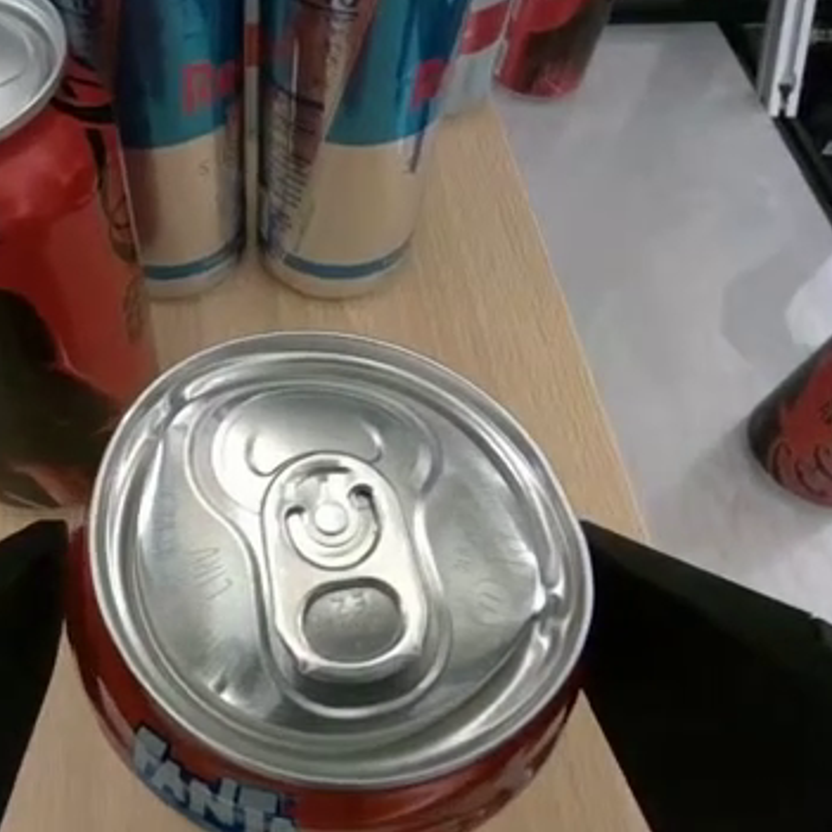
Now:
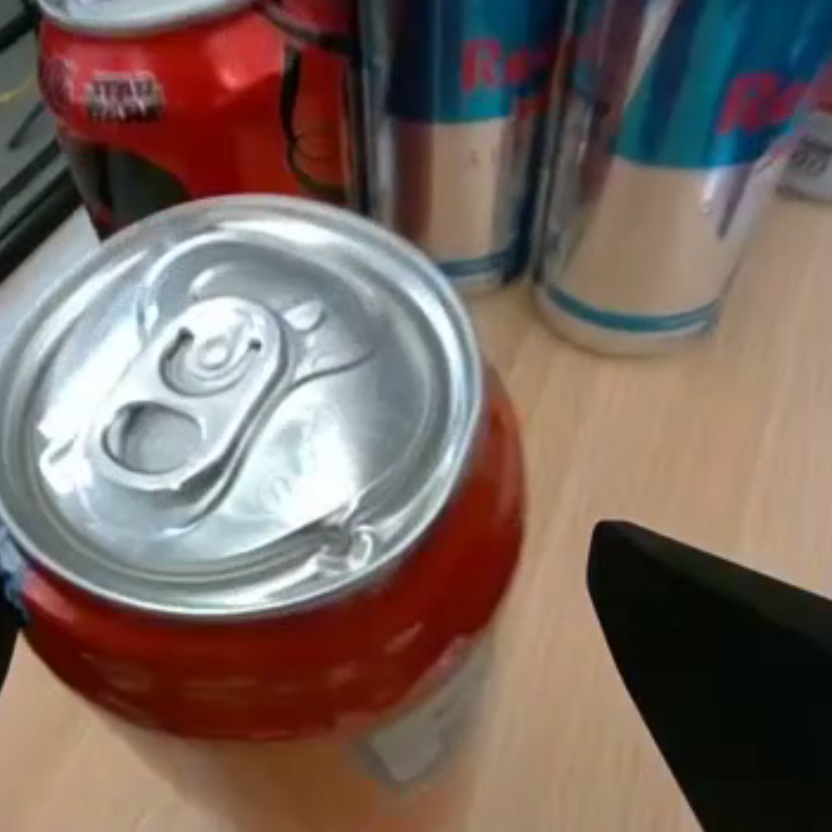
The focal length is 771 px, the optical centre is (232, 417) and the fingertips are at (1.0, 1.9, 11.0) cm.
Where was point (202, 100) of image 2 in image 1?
[35, 214]
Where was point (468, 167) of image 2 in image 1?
[198, 176]
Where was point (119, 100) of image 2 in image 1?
out of view
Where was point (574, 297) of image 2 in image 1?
[311, 260]
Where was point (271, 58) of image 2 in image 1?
[81, 150]
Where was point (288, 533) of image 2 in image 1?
[517, 632]
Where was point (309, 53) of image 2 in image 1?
[105, 132]
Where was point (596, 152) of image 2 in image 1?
[305, 139]
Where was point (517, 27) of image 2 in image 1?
[219, 43]
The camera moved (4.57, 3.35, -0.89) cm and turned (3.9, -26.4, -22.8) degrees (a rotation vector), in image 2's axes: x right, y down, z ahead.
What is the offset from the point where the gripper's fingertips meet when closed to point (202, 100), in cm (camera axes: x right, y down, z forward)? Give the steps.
Same point in image 1: (35, 214)
Lens distortion: small
Corrected for the turn = (35, 214) rotated by (-3.9, 26.4, 22.8) degrees = (472, 278)
Parallax in x = 472 - 202 = 270 px
Pixels from centre = 472 - 232 = 240 px
Depth = (focal length × move right - pixels from centre × move ahead) / parallax = (771 × 4.57 - 240 × (-0.89)) / 270 = (3523.47 - (-213.6)) / 270 = 3737.07 / 270 = 13.8 cm
Right of the camera = (x - centre x) × depth / focal length = (202 - 232) × 13.8 / 771 = -0.5 cm
Down from the camera = (y - centre y) × depth / focal length = (100 - 417) × 13.8 / 771 = -5.7 cm
From the fingertips = (right, down, depth) - fingertips = (-0.5, -5.7, 13.8) - (1.0, 1.9, 11.0) = (-1.5, -7.6, 2.8) cm
Would closing now pinch that exact spot? no
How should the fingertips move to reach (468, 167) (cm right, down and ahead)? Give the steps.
Same point in image 1: (198, 176)
Lens distortion: small
Corrected for the turn = (198, 176) rotated by (-3.9, 26.4, 22.8) degrees = (661, 289)
Parallax in x = 661 - 468 = 193 px
Pixels from centre = 661 - 232 = 429 px
Depth = (focal length × move right - pixels from centre × move ahead) / parallax = (771 × 4.57 - 429 × (-0.89)) / 193 = (3523.47 - (-381.81)) / 193 = 3905.28 / 193 = 20.2 cm
Right of the camera = (x - centre x) × depth / focal length = (468 - 232) × 20.2 / 771 = 6.2 cm
Down from the camera = (y - centre y) × depth / focal length = (167 - 417) × 20.2 / 771 = -6.5 cm
From the fingertips = (right, down, depth) - fingertips = (6.2, -6.5, 20.2) - (1.0, 1.9, 11.0) = (5.2, -8.4, 9.2) cm
Would closing now pinch that exact spot? no
